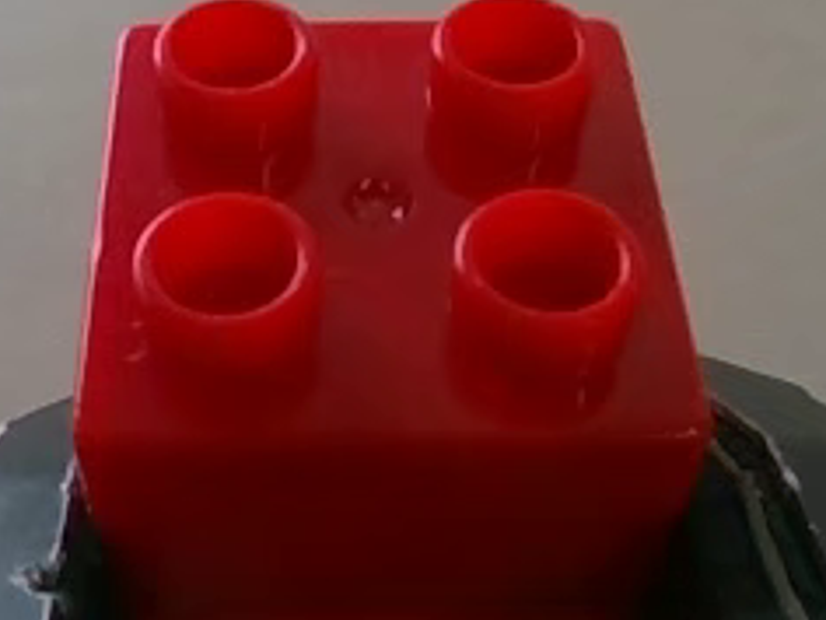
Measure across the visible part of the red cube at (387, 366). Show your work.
Real size ~ 3.1 cm
Edges: (81, 372), (693, 361)
Size in the image = sqrt((693 - 81)**2 + (372 - 361)**2) = 612 px
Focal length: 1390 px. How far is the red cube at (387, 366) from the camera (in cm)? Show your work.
Distance from the camera = focal length * real size / size in the image = 1390 * 3.1 / 612 = 7.0 cm
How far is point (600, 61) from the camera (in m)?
0.08
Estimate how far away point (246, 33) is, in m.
0.08
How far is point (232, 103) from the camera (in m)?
0.08
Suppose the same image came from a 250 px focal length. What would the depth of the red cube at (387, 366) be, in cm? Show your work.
Distance from the camera = focal length * real size / size in the image = 250 * 3.1 / 612 = 1.3 cm
